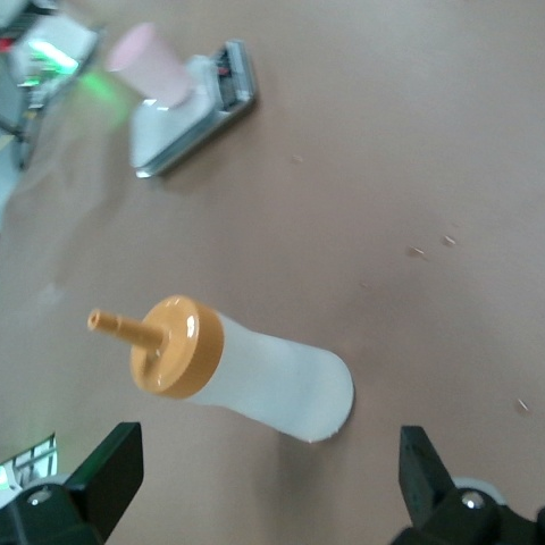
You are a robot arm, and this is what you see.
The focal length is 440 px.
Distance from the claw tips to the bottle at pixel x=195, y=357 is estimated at 6.9 centimeters.
